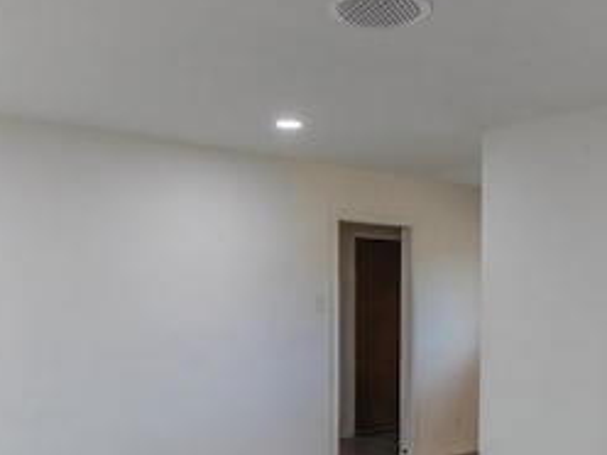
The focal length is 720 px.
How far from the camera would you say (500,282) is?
4.16 meters

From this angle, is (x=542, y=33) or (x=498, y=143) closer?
(x=542, y=33)

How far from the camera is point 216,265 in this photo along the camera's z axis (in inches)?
198

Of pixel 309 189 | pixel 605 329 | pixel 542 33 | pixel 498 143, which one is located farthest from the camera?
pixel 309 189

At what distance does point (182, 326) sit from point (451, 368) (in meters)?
2.61

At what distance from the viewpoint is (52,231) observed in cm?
441

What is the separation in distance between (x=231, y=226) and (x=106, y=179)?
35.0 inches

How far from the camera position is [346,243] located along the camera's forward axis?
7.35m

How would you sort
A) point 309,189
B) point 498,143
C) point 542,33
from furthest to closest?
point 309,189 → point 498,143 → point 542,33

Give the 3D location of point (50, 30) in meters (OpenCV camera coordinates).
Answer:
(-0.93, -0.71, 2.96)

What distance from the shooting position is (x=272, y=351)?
5.22m

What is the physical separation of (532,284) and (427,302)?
212 cm

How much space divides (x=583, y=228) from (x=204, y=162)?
2.53 meters

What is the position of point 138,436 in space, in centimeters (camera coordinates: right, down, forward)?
(-104, 135, 456)

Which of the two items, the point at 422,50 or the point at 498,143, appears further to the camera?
the point at 498,143

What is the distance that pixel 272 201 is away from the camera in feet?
17.4

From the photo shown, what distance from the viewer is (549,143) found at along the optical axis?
399 cm

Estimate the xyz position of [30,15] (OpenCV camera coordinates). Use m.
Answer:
(-0.95, -0.73, 2.82)

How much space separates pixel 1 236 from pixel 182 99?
1.33 meters

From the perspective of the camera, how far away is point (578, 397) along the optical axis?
12.1 ft

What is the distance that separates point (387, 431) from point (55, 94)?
5.05 meters

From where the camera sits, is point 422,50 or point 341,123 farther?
point 341,123

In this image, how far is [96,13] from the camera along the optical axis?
278cm
